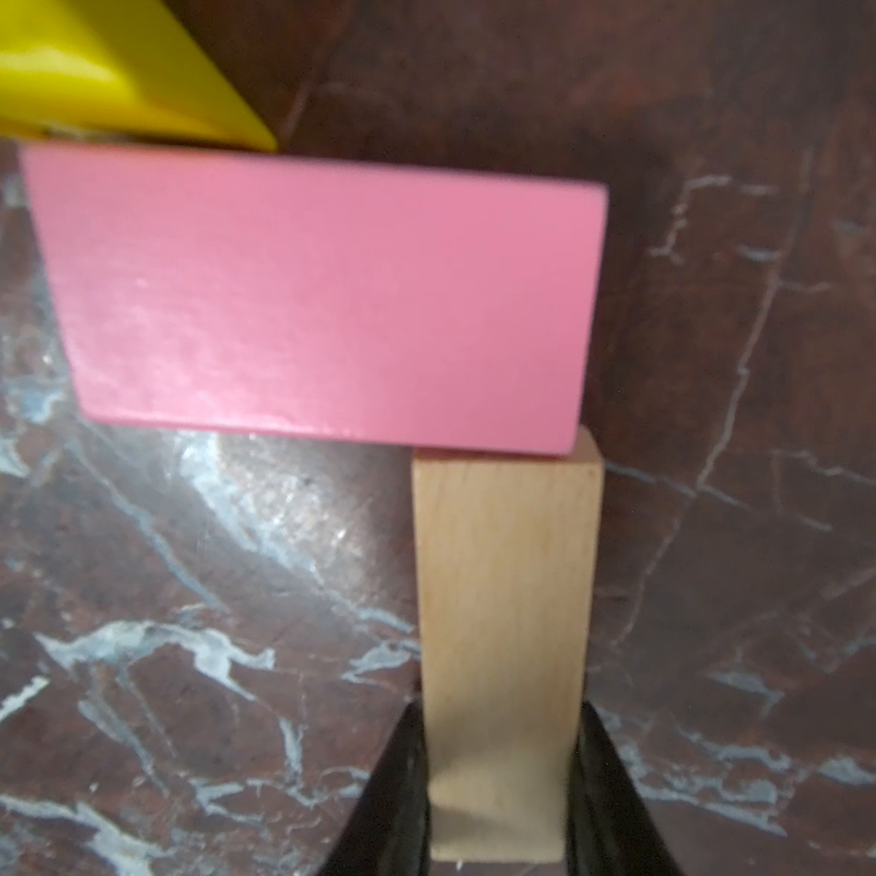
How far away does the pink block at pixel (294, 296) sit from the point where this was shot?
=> Estimated at 55 mm.
